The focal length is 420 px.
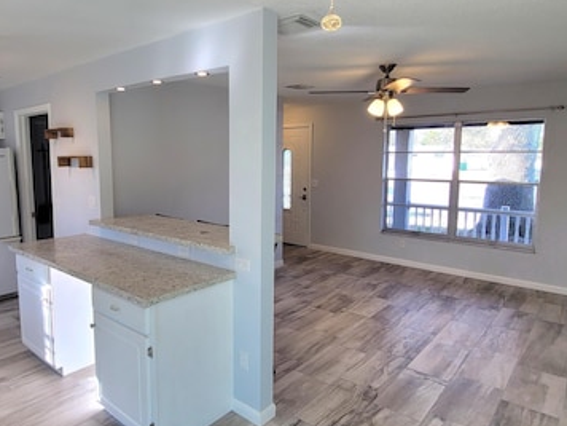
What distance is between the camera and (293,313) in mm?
4381

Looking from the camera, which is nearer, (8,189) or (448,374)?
(448,374)

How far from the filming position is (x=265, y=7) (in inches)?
90.1

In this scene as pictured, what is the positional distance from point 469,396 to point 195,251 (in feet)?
6.88

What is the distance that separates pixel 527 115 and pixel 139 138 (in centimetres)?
446

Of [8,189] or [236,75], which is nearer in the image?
[236,75]

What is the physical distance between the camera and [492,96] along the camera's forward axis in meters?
5.51

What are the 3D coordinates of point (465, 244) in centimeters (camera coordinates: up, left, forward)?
(-41, -233, 594)

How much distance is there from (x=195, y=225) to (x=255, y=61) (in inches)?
59.7

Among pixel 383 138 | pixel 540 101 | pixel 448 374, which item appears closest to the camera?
pixel 448 374

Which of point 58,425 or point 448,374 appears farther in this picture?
point 448,374

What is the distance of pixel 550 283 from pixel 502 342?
1949 millimetres

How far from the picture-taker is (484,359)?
363 centimetres

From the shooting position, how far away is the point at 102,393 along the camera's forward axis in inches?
99.4

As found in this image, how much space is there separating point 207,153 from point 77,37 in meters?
2.29

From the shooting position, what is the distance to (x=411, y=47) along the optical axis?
3.31 metres

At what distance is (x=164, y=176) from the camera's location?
443 centimetres

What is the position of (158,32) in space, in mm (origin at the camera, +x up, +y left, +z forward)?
(1196, 839, 2708)

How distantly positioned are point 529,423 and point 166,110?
3.93 metres

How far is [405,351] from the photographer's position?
3.69 meters

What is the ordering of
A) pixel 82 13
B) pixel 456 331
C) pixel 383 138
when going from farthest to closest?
pixel 383 138
pixel 456 331
pixel 82 13

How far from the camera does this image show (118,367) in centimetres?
235

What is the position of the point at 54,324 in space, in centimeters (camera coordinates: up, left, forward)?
(-81, 166, 288)
